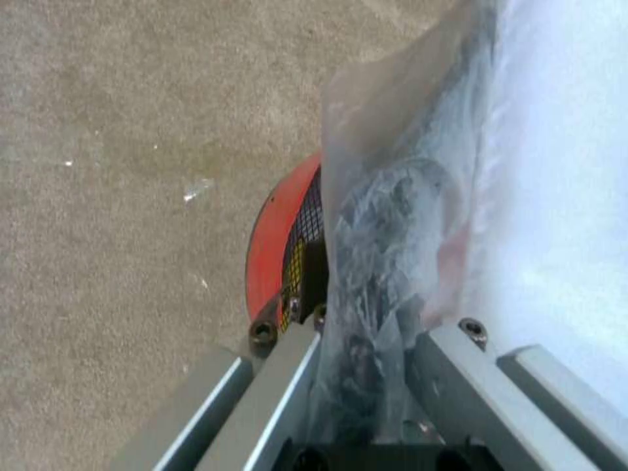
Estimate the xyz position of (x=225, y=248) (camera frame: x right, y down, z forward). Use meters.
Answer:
(-0.106, 0.012, 0.390)

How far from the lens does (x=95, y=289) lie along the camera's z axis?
339 millimetres

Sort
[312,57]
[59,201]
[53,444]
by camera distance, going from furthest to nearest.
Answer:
[312,57] > [59,201] > [53,444]

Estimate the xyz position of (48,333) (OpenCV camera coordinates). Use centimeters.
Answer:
(-26.6, 7.4, 32.1)

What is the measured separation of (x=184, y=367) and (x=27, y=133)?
269mm

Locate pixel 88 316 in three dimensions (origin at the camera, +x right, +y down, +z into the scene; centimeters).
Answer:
(-23.3, 6.4, 33.2)

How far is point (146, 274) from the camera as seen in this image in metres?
0.354

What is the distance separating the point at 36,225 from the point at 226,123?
0.225 meters

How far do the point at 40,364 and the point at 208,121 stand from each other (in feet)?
0.876

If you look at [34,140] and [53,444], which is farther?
[34,140]

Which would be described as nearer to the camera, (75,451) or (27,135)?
(75,451)

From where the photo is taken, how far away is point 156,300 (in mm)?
351

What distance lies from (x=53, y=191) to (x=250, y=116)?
0.781 feet

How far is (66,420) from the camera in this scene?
1.012ft

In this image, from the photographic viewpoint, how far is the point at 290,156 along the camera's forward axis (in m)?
0.456

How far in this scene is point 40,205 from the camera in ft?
1.138

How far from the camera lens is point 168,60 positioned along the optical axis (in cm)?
42.8

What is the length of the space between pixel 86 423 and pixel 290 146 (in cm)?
33.5

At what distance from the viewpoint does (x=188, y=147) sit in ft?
1.325

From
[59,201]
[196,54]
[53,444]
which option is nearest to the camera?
[53,444]

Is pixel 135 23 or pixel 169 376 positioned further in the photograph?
pixel 135 23

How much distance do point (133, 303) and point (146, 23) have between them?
292 mm

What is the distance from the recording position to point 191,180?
0.395m
